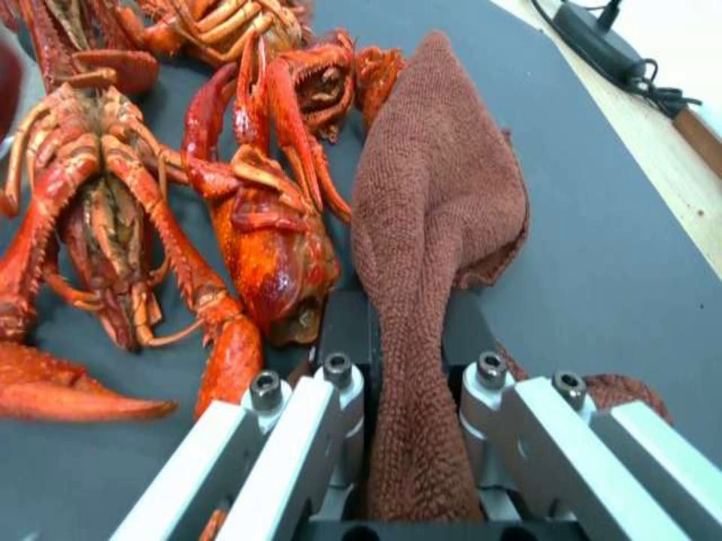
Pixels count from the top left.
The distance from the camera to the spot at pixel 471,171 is 14.6 cm.
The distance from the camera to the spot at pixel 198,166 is 13.4 cm.
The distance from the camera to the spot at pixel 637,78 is 51.8 cm.
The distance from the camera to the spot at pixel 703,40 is 55.0 cm.
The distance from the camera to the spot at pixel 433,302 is 10.7 cm.
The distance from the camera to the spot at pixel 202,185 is 13.3 cm.
